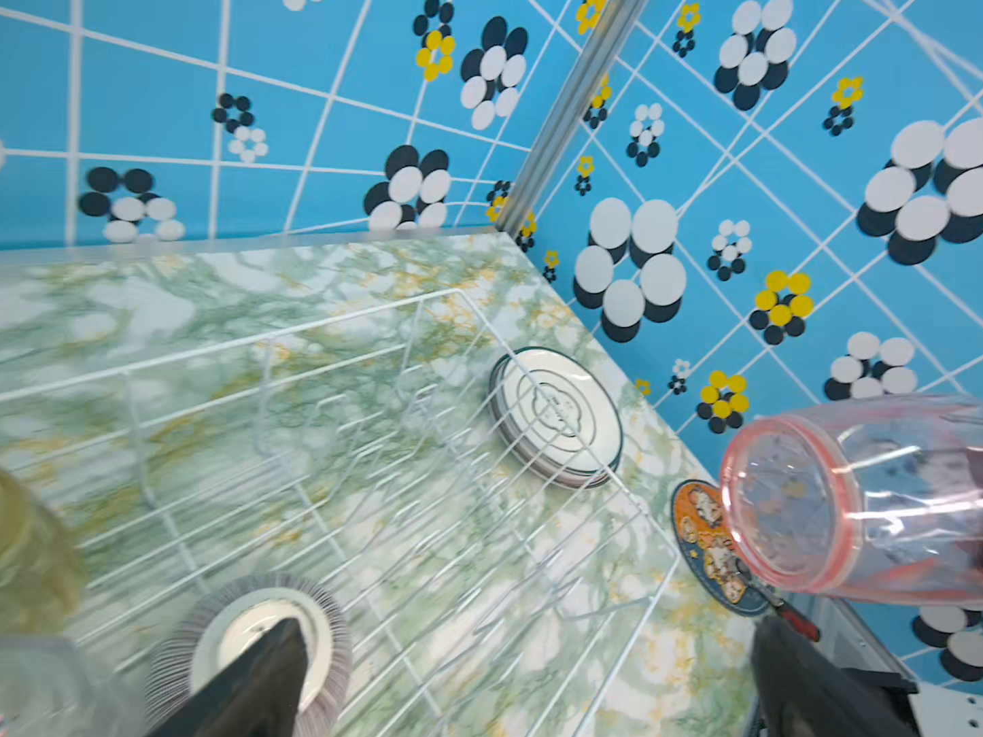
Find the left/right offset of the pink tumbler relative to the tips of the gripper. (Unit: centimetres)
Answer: From here, 12.6 centimeters to the right.
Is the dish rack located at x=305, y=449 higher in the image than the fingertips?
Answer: Yes.
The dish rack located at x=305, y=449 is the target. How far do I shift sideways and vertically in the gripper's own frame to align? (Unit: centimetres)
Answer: The gripper should go 19.8 centimeters to the left and 15.3 centimeters down.
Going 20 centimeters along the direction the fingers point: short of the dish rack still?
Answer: Yes
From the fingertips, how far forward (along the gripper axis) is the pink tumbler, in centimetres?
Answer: Approximately 6.3 centimeters.
